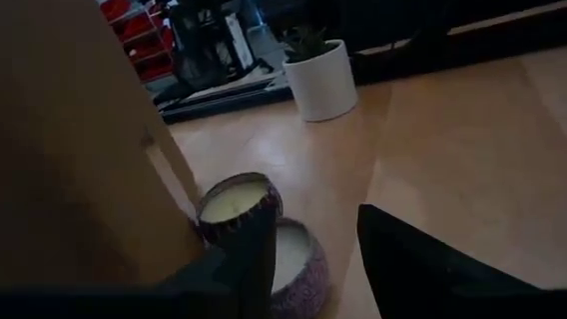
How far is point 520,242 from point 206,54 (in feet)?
9.032

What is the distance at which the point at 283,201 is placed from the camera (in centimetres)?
27.4

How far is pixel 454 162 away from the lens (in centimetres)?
23.8

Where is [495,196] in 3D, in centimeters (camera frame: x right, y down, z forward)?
(13.1, 2.3, 19.7)

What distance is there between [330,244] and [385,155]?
105 mm

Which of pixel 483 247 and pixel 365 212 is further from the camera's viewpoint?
pixel 483 247

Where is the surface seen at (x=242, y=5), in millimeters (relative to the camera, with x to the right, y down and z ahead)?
(-374, -1388, 2912)

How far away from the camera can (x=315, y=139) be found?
0.352m

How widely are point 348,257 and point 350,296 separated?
2.8cm

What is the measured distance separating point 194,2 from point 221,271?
2.918 meters

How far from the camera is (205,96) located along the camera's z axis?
634 mm

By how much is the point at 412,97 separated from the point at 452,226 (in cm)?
20.2

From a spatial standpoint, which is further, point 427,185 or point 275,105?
point 275,105

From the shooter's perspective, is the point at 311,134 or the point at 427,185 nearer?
the point at 427,185

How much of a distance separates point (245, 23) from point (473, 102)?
294.3 centimetres

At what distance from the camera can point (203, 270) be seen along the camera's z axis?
62mm

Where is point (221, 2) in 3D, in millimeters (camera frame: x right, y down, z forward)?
(-524, -1316, 2707)

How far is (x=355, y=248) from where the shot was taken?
0.664 feet

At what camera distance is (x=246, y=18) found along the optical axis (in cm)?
295.8

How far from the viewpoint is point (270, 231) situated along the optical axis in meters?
0.084

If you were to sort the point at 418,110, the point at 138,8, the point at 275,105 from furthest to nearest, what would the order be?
the point at 138,8 → the point at 275,105 → the point at 418,110

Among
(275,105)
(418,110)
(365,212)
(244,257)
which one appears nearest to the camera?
(244,257)

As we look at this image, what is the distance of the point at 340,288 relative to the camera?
0.595 ft
